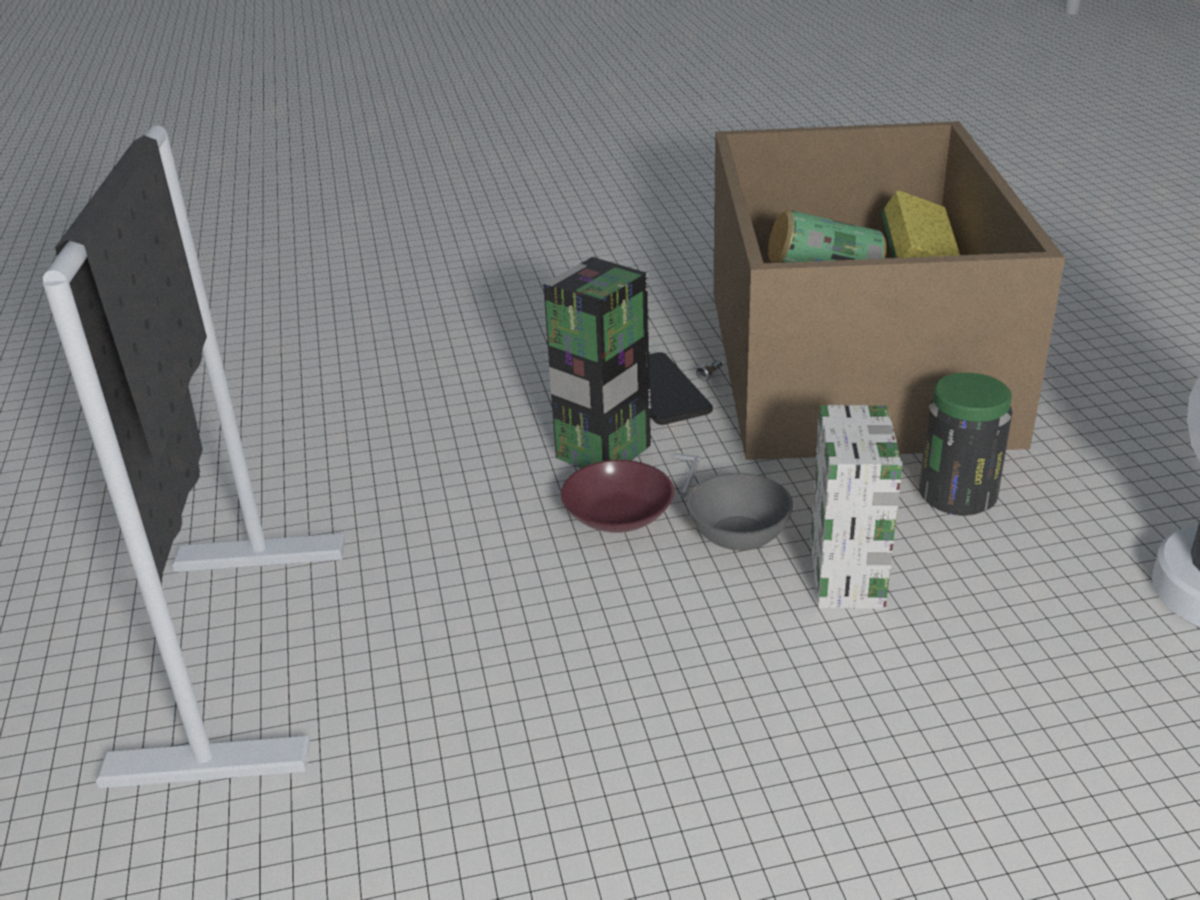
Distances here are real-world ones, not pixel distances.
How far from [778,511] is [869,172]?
1.819 ft

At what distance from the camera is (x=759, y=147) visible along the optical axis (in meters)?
1.512

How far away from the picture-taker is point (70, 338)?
2.469 ft

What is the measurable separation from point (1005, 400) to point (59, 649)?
35.00 inches

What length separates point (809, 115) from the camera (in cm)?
221.8

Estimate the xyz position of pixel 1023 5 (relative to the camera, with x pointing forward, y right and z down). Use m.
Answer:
(2.793, 0.963, -1.011)

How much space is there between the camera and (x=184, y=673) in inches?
35.88

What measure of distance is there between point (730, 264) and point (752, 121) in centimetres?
91.3

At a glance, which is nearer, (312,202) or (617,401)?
(617,401)

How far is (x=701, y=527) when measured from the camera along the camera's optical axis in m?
1.149

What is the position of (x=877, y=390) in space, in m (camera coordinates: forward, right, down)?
(1.255, 0.283, -0.061)

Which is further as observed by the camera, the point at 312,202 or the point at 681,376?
the point at 312,202

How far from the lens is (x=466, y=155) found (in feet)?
6.942

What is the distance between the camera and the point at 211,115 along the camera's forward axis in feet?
7.741

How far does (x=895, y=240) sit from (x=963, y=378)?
312 millimetres

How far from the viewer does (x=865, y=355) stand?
1.232 m
